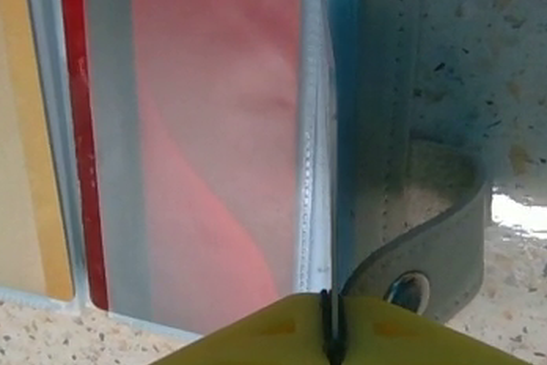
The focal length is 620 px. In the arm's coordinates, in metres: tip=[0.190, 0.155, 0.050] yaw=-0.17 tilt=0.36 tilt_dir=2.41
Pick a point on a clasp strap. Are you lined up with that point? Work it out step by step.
Clasp strap: at (445, 221)
Spot straight below the gripper: (394, 215)
Error right in the picture: about 0.013 m
Error up in the picture: about 0.007 m
Picture right, in the arm's axes = (cos(yaw), sin(yaw)) = (cos(-0.17), sin(-0.17)) = (0.986, -0.169)
Picture up, in the arm's axes = (-sin(yaw), cos(yaw)) = (0.169, 0.986)
Move = error right * picture right + error up * picture up = 0.013 * (0.986, -0.169) + 0.007 * (0.169, 0.986) = (0.014, 0.005) m
Target = tip + move = (0.190, 0.155) + (0.014, 0.005) = (0.204, 0.160) m
Length of the move = sqrt(0.014^2 + 0.005^2) = 0.015 m
Lined up (within 0.02 m)? 0.015 < 0.02, so yes
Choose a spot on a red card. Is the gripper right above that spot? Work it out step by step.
Red card: at (219, 118)
Spot straight below the gripper: (394, 215)
Error right in the picture: about -0.036 m
Error up in the picture: about 0.020 m
Picture right, in the arm's axes = (cos(yaw), sin(yaw)) = (cos(-0.17), sin(-0.17)) = (0.986, -0.169)
Picture up, in the arm's axes = (-sin(yaw), cos(yaw)) = (0.169, 0.986)
Move = error right * picture right + error up * picture up = -0.036 * (0.986, -0.169) + 0.020 * (0.169, 0.986) = (-0.032, 0.026) m
Target = tip + move = (0.190, 0.155) + (-0.032, 0.026) = (0.158, 0.181) m
Length of the move = sqrt((-0.032)^2 + 0.026^2) = 0.041 m
Lined up (within 0.02 m)? 0.041 >= 0.02, so no
